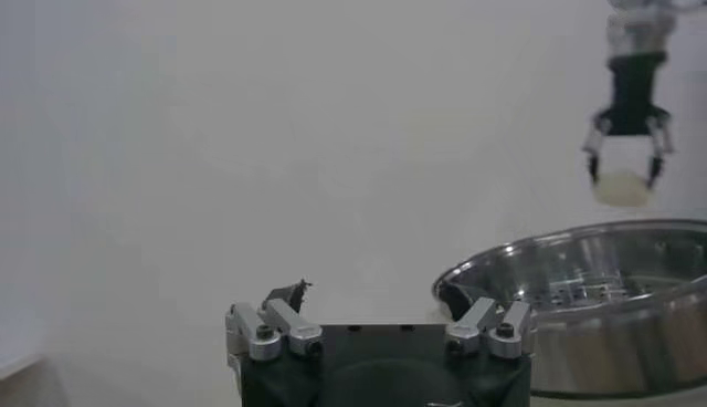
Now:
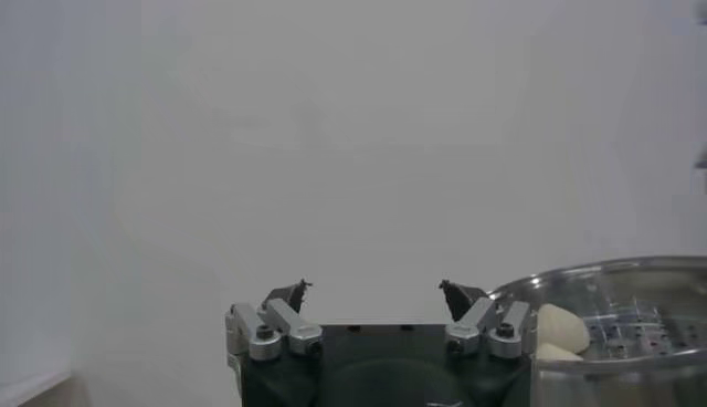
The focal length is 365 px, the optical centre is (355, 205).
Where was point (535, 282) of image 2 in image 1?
[509, 250]
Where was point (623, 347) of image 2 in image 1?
[587, 304]
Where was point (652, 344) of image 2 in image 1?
[613, 300]
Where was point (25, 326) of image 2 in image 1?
out of view
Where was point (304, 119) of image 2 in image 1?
[279, 94]
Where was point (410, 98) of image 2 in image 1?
[386, 73]
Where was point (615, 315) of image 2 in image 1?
[582, 279]
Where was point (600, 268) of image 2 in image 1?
[569, 234]
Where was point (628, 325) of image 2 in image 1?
[593, 287]
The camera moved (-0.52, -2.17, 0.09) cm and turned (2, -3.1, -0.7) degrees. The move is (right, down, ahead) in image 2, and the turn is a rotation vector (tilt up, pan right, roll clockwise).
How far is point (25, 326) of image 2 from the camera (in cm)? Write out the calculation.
In image 1: out of view, so can't triangulate
Depth by eye: about 65.1 cm
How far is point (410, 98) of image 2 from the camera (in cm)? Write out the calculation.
In image 1: (386, 73)
Lens distortion: small
Corrected for the turn = (386, 73) rotated by (-2, 3.1, 0.7) degrees = (407, 87)
Parallax in y = 87 - 98 = -11 px
Pixels from centre = 87 - 205 = -118 px
Depth = (focal length * move down - pixels from centre * move ahead) / parallax = (365 * (-2.17) - (-118) * 0.09) / (-11) = (-792.05 - (-10.62)) / (-11) = -781.43 / (-11) = 71.0 cm
